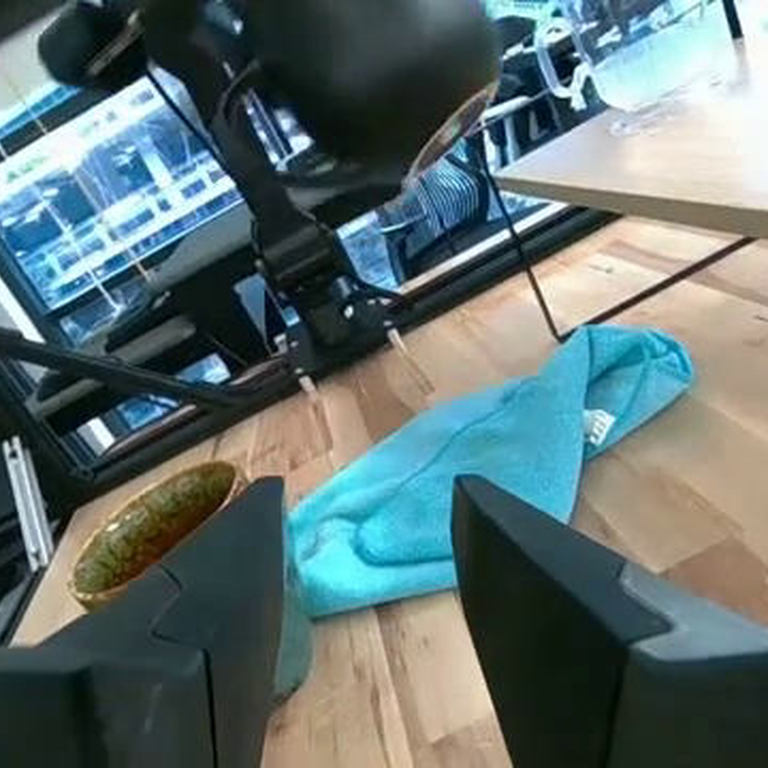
In this photo, the way the green-lined dark mug at pixel (x=167, y=510) must go, left or right, to reach the cup at pixel (x=656, y=50) is right.
The answer for where the cup at pixel (x=656, y=50) is vertically in the image relative to the green-lined dark mug at pixel (x=167, y=510) is up.
